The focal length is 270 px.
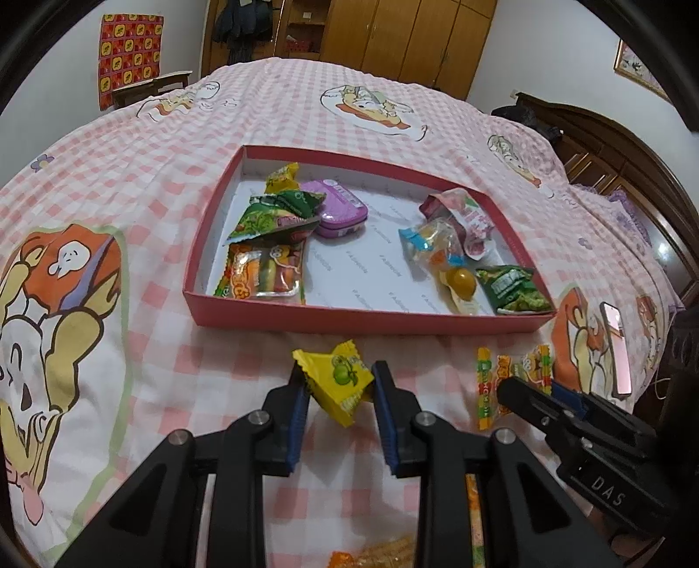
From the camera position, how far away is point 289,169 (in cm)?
21.1

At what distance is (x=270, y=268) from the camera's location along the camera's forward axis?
5.67 inches

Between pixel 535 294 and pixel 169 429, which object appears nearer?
pixel 169 429

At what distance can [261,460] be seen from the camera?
66mm

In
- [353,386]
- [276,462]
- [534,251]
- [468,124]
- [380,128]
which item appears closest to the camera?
[276,462]

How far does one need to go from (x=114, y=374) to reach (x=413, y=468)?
15.9cm

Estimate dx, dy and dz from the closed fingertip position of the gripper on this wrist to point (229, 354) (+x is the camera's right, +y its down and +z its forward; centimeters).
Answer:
(-6.0, -0.4, 0.8)

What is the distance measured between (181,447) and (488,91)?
3091 mm

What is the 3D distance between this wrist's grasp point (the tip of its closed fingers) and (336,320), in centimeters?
2.5

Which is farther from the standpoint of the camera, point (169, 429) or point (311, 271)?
point (311, 271)

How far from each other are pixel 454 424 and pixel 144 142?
50.8cm

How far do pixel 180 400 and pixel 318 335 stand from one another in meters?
0.087

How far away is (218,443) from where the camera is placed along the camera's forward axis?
0.070 meters

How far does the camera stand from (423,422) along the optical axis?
75 mm

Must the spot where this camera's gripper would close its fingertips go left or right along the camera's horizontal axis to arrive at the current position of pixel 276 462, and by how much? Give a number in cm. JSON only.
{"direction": "left", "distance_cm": 1.8}

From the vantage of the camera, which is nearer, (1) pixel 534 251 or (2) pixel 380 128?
(1) pixel 534 251

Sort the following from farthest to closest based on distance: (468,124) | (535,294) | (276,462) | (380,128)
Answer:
(468,124) → (380,128) → (535,294) → (276,462)

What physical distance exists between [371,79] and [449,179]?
0.624 m

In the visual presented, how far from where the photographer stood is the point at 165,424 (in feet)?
0.352

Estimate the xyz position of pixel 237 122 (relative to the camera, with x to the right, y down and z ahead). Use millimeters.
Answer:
(-165, -291, 350)

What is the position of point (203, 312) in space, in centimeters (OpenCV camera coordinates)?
(-6.9, 0.7, 12.5)

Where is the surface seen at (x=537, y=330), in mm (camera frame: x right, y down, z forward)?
(188, 29, 201)

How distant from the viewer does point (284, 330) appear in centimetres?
14.4

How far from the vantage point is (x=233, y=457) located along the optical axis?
60 mm

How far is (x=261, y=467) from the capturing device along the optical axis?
0.215 ft

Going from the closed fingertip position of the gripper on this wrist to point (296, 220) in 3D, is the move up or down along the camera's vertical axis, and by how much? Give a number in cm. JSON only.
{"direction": "up", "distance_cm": 8.1}

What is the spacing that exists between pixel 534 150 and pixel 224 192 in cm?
124.1
